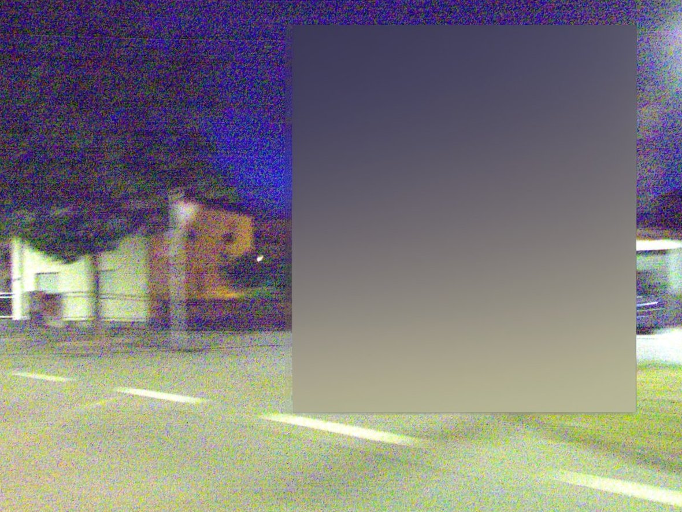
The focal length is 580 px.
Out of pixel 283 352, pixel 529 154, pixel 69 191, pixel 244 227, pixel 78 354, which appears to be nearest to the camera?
pixel 283 352

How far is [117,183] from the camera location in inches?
490

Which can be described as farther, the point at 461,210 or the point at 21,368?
the point at 461,210

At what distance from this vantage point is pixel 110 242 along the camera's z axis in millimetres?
13728

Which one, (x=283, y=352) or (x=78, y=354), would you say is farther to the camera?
(x=78, y=354)

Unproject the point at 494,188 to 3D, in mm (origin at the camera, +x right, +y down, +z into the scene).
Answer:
(4823, -2056, 18649)

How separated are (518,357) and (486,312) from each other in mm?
5003

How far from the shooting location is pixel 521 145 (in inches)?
714

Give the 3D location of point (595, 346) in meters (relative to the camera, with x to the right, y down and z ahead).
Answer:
(4.89, 1.70, 11.48)

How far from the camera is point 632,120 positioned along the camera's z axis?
8.06 meters

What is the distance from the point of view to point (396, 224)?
64.7 feet

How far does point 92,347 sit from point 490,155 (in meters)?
13.0

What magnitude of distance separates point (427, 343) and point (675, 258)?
363 inches

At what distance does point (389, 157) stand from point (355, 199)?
180 centimetres

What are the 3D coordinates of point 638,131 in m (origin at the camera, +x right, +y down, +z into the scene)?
(3.88, -1.58, 7.88)

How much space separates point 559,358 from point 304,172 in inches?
518

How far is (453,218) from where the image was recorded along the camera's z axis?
19.0 metres

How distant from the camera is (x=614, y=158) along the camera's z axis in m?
8.24

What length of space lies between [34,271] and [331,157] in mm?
18272

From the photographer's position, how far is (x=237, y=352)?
12.1 meters

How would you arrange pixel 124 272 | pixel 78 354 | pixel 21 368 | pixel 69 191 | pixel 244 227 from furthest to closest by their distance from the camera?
pixel 244 227
pixel 124 272
pixel 69 191
pixel 78 354
pixel 21 368

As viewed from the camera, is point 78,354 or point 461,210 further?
point 461,210

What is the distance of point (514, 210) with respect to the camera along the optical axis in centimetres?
1821
